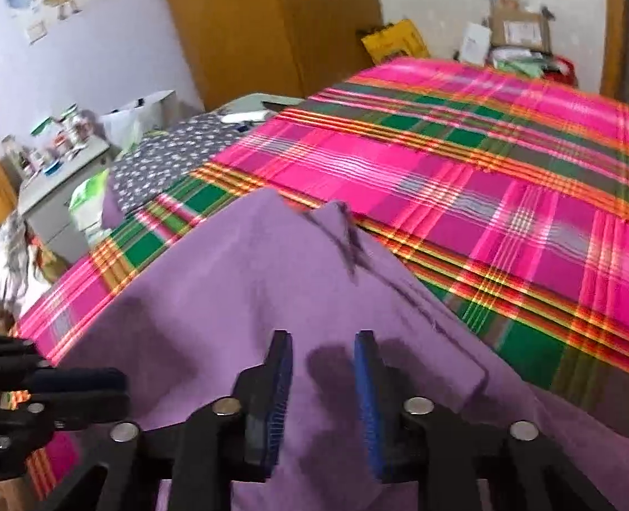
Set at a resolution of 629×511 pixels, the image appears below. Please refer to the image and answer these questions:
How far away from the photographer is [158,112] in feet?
4.150

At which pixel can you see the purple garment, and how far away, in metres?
(245, 292), 0.192 metres

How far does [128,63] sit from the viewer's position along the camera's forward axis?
4.212 ft

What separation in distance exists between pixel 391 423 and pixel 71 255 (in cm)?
132.9

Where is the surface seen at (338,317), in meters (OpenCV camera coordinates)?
(0.011, 0.029, 0.163)

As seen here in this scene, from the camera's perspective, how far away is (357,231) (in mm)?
218

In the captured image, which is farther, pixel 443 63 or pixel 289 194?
pixel 443 63

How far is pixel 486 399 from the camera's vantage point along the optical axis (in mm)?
122

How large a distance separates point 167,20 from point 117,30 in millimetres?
268

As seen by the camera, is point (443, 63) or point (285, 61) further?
point (285, 61)

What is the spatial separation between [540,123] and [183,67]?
68.22 inches

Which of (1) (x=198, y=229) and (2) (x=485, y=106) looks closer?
(1) (x=198, y=229)

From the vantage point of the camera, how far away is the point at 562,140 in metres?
0.272

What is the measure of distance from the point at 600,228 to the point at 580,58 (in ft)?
3.692

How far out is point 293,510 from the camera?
11.5 cm

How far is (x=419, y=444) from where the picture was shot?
68mm

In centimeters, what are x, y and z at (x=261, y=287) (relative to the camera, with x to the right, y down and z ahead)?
(-3.0, 1.8, 19.0)

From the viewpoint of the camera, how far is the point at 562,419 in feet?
0.361
